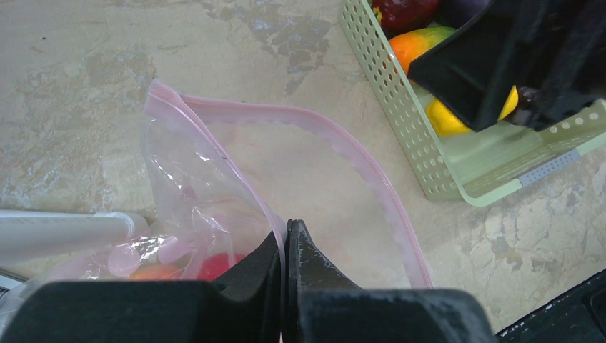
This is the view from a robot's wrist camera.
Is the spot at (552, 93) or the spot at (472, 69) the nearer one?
The nearer one is the spot at (552, 93).
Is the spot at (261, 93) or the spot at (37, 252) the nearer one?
The nearer one is the spot at (37, 252).
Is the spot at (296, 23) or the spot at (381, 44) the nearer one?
The nearer one is the spot at (381, 44).
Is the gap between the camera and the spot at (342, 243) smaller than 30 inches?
yes
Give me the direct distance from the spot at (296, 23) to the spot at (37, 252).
Roughly 13.9 inches in a straight line.
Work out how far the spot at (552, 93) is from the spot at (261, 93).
Best guess: 11.3 inches.
